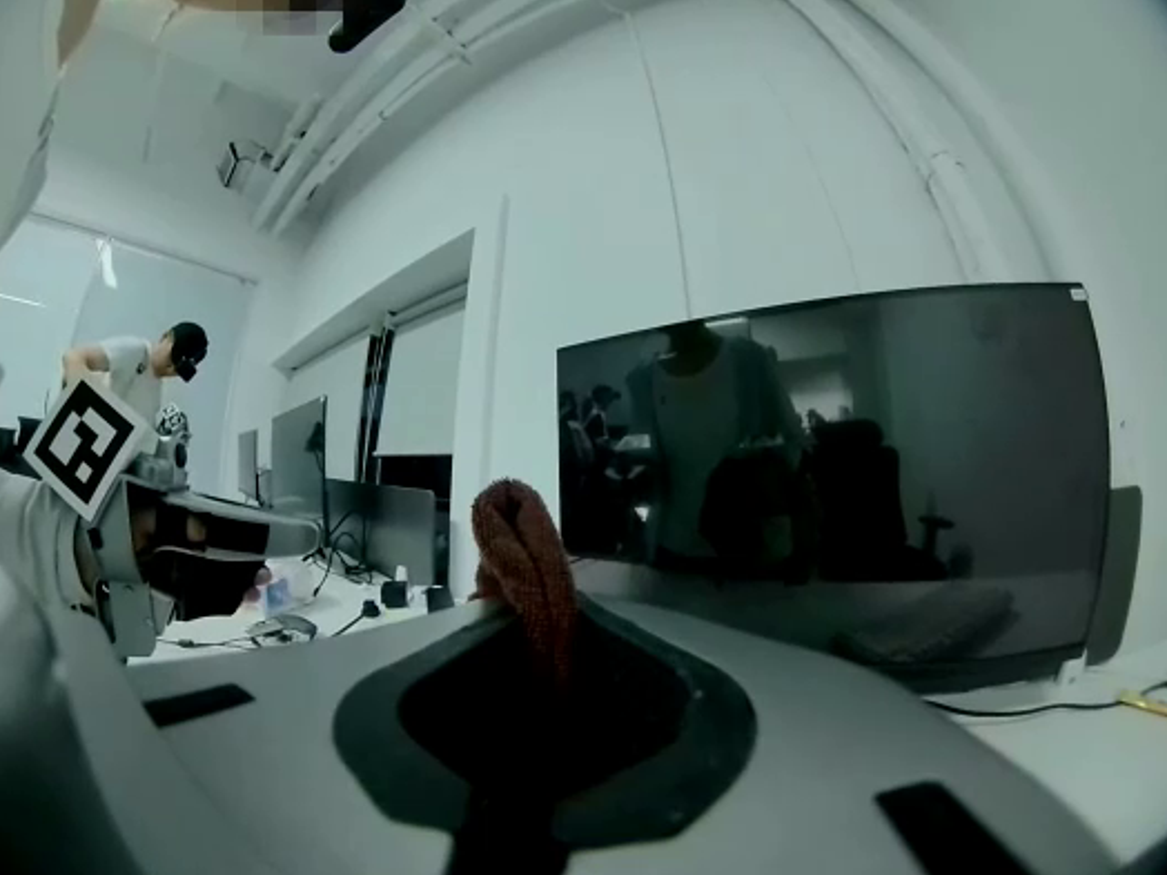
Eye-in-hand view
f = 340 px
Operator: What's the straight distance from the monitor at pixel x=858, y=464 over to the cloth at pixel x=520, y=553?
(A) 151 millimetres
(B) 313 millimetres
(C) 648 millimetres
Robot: B
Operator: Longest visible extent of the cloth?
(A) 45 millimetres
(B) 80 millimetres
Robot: A
